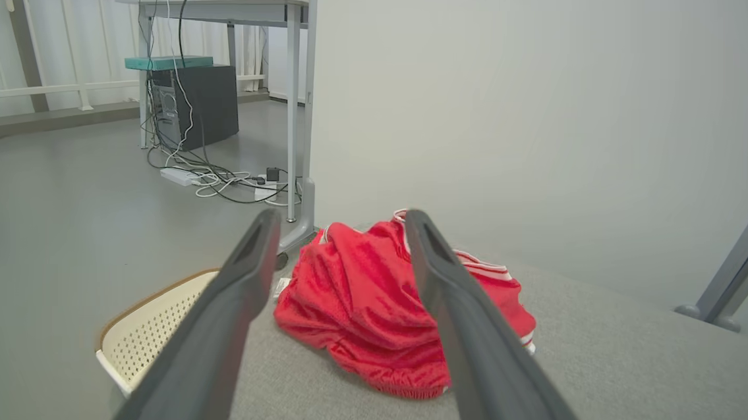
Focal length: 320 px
Pushing it away from the image centre, which direction does the black computer tower go: right or left?
Left
Suppose the arm on whichever side of the frame is closer handles the black computer tower. Is that the left-side arm?
Yes
Pushing the teal box at (x=158, y=63) from its right side in the image, would it travel toward the middle or the edge of the photo?
The edge
